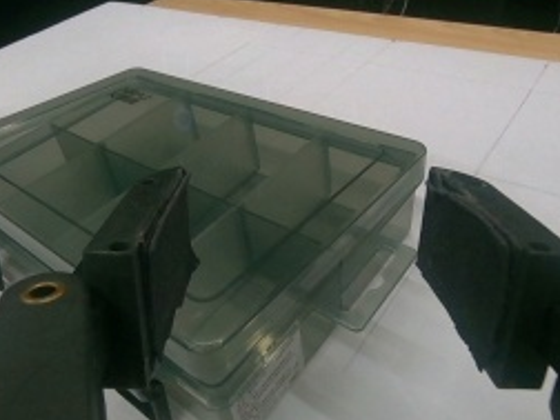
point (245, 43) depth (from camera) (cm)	43.8
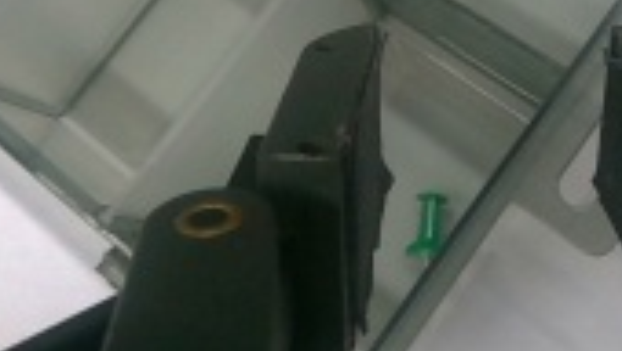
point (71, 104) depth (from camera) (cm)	19.1
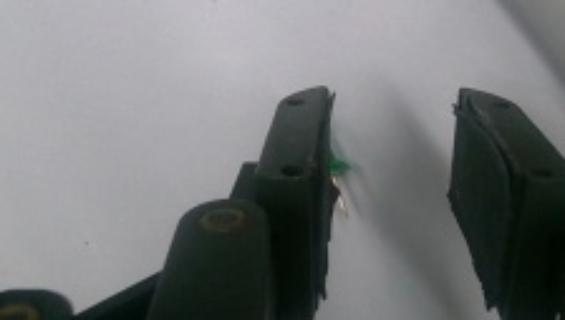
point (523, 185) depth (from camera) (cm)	6.8
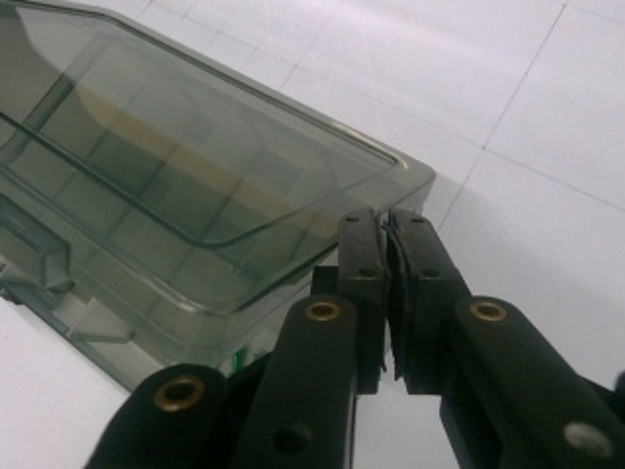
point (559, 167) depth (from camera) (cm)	20.3
